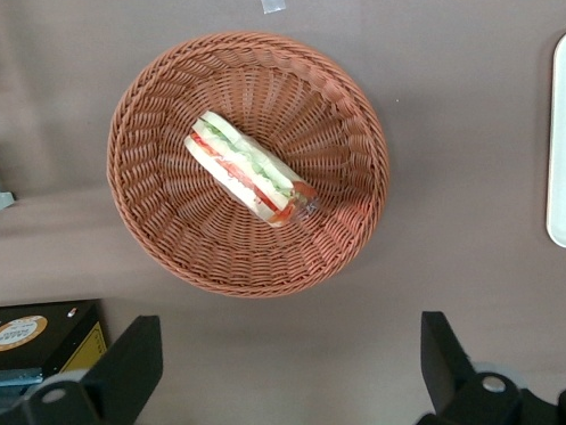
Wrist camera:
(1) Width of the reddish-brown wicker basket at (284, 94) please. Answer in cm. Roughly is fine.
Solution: 29 cm.
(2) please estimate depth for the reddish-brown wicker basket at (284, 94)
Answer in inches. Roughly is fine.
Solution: 19 in.
